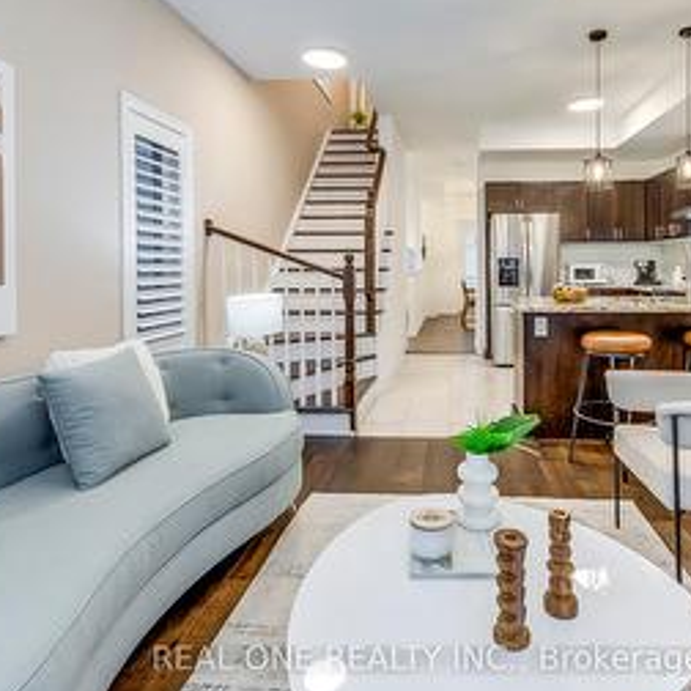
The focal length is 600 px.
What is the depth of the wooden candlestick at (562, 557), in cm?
140.6
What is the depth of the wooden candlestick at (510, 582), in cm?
129.6
